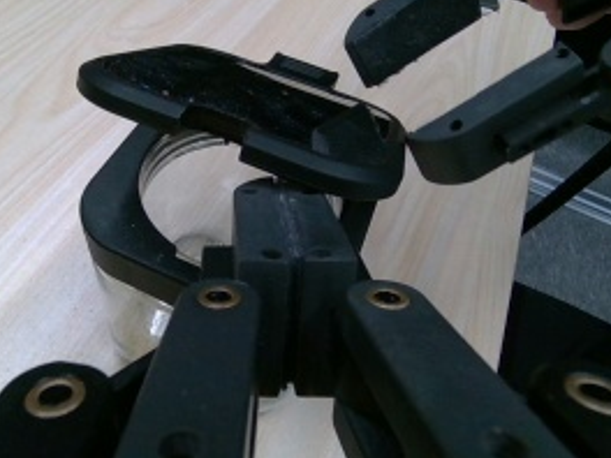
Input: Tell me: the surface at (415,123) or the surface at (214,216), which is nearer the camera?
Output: The surface at (214,216).
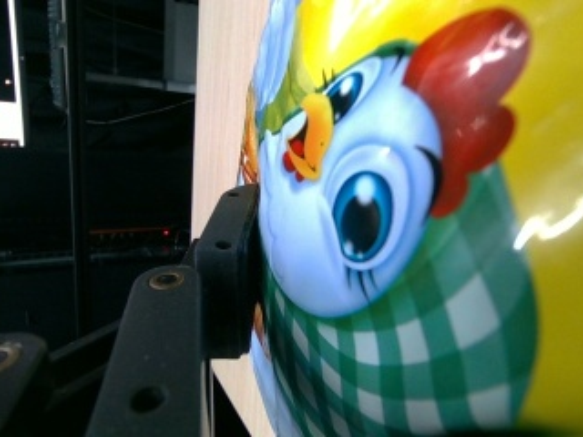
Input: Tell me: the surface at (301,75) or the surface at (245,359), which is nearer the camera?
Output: The surface at (301,75).
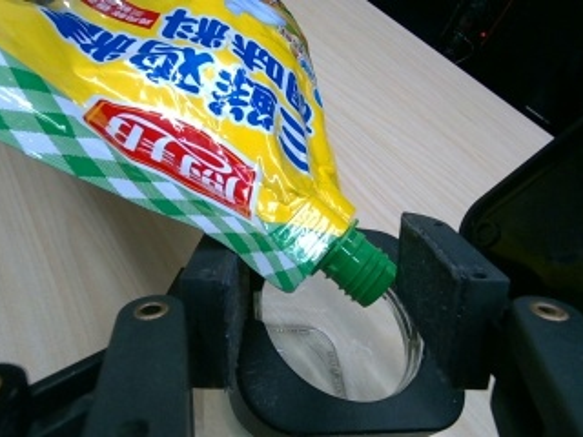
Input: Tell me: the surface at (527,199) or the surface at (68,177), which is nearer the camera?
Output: The surface at (527,199).
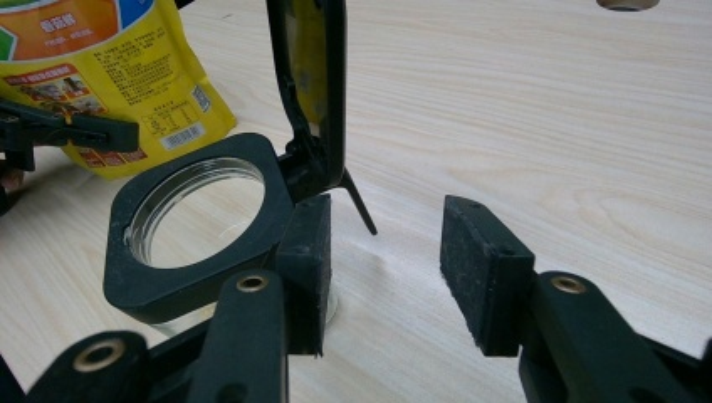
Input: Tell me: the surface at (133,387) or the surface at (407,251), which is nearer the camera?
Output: The surface at (133,387).
